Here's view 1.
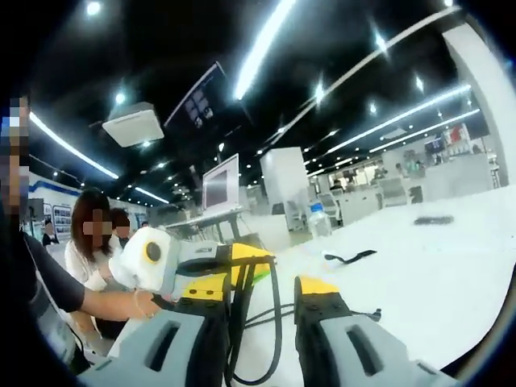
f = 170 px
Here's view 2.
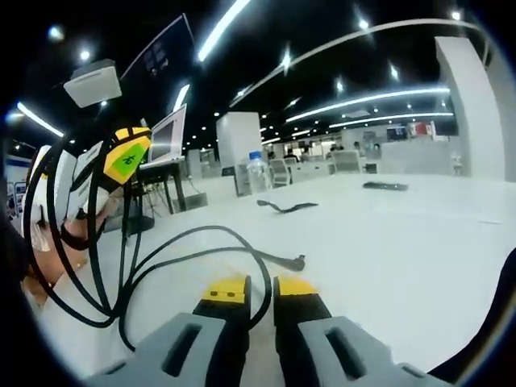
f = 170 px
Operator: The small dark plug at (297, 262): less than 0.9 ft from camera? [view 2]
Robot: Yes.
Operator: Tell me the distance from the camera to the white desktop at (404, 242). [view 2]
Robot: 0.5 ft.
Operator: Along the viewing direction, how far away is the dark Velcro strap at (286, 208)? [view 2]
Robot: 1.3 ft.
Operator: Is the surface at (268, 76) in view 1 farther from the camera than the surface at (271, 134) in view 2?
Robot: No.
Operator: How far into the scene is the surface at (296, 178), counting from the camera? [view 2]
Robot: 9.8 ft.
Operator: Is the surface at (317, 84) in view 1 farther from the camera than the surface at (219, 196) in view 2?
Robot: Yes.
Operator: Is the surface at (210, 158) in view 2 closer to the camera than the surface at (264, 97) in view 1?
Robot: No.
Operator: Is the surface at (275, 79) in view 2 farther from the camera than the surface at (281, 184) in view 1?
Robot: No.
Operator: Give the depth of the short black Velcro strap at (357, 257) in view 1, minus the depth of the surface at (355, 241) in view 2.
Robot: 0.5 ft.
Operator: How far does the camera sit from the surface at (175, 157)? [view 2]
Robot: 1.9 ft.
